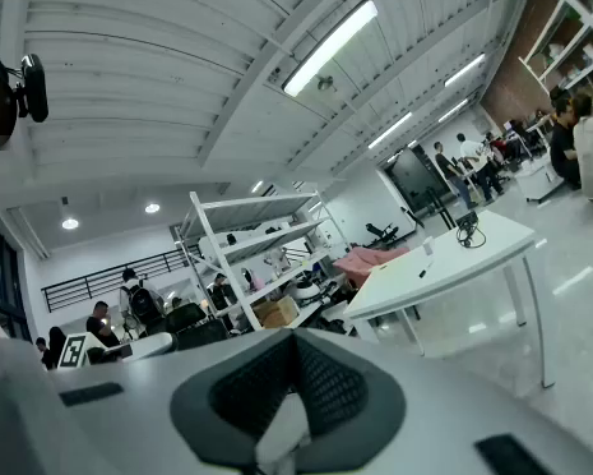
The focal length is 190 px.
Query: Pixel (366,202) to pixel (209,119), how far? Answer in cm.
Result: approximately 501.3 cm
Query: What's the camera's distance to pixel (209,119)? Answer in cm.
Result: approximately 182.6 cm
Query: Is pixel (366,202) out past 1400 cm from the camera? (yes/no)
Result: no
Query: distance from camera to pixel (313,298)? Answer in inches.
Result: approximately 73.5 in
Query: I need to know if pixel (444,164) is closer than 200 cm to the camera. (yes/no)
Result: no
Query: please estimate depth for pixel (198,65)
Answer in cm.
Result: approximately 120.7 cm
